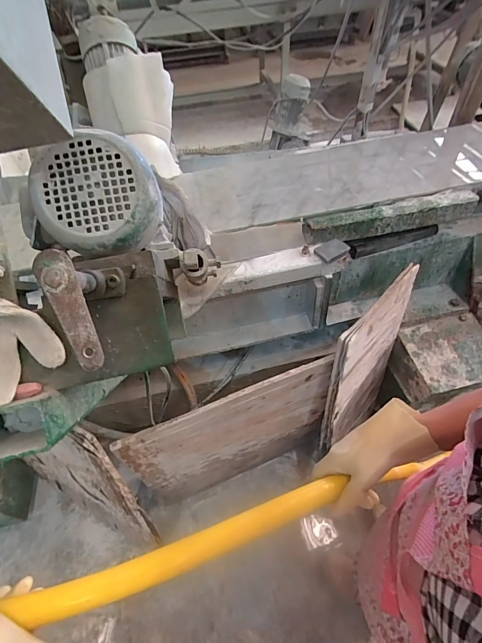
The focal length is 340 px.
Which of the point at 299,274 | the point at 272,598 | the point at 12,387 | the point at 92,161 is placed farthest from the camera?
the point at 272,598

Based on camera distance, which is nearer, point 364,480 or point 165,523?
point 364,480

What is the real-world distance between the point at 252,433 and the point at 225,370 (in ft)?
0.899

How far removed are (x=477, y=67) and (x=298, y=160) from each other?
2.276 ft

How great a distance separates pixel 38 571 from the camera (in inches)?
42.27

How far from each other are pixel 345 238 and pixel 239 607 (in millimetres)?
1074

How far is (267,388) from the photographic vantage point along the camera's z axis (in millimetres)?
777

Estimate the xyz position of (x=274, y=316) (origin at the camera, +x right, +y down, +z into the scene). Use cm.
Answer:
(11.0, -1.7, 113.1)

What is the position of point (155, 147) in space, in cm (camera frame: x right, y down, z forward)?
(-23.8, -48.2, 95.7)

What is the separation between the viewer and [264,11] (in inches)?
81.75

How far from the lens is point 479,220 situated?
1.087m

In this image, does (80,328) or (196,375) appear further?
(196,375)

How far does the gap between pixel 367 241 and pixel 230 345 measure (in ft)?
1.640

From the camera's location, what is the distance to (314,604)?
99.0 centimetres

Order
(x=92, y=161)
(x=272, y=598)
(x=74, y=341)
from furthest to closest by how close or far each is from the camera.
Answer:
(x=272, y=598) > (x=92, y=161) > (x=74, y=341)

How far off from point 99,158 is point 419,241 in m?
0.939

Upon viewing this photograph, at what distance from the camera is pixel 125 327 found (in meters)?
0.370

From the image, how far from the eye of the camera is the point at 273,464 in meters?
1.218

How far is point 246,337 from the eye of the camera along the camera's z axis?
1083 millimetres

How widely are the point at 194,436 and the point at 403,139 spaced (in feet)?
3.650

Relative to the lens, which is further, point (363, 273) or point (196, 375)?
point (196, 375)

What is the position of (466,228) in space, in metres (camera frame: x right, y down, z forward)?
(0.701, -0.287, 1.069)

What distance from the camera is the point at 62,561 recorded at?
3.579 ft
